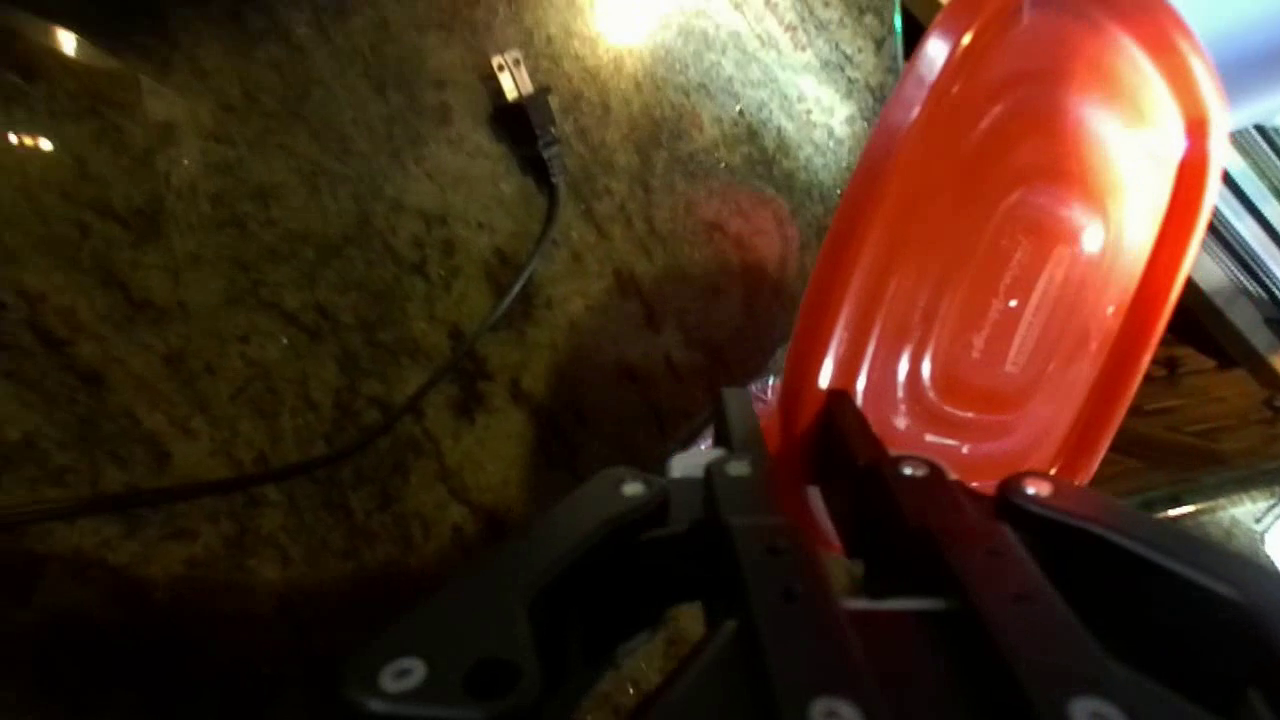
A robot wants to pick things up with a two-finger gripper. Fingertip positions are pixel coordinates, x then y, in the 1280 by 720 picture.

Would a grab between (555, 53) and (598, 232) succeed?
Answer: No

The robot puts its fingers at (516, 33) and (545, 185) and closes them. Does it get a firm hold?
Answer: Yes

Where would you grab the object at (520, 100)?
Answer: [[485, 127], [580, 99]]

